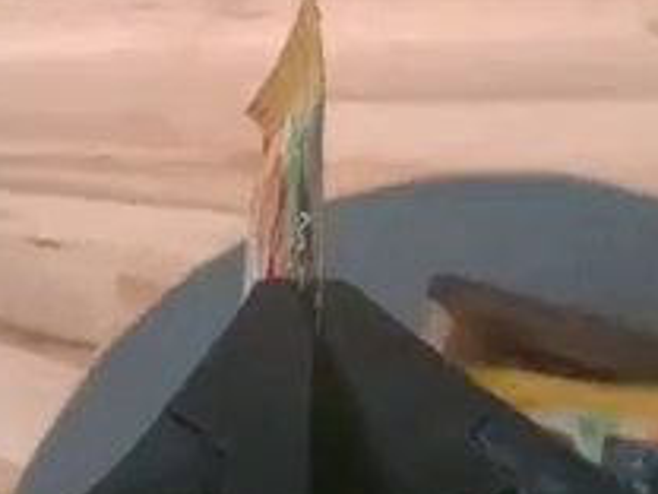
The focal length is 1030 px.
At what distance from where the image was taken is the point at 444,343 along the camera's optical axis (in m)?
0.279

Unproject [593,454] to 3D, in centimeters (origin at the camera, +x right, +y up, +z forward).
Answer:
(5.8, -4.6, 24.2)

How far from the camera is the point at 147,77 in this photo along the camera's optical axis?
445 mm

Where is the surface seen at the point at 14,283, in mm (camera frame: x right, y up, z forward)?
(-140, -16, 445)

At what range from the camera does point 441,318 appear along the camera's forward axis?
282 millimetres

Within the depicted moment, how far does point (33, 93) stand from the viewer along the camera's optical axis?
482mm

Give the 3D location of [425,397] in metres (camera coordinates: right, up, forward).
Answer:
(0.007, -0.011, 0.080)

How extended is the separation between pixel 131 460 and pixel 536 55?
0.305 meters

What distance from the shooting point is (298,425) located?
7.4cm

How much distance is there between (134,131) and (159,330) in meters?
0.096

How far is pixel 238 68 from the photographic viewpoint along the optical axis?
16.50 inches

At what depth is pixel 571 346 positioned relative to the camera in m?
0.262

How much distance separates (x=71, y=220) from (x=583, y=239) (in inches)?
8.79

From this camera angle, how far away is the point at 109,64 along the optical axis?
0.461m

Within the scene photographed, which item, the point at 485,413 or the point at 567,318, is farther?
the point at 567,318

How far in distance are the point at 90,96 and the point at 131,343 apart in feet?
0.420

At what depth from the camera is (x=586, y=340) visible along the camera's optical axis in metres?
0.256

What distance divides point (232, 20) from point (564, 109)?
15.6 centimetres

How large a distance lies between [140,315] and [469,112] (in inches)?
5.84
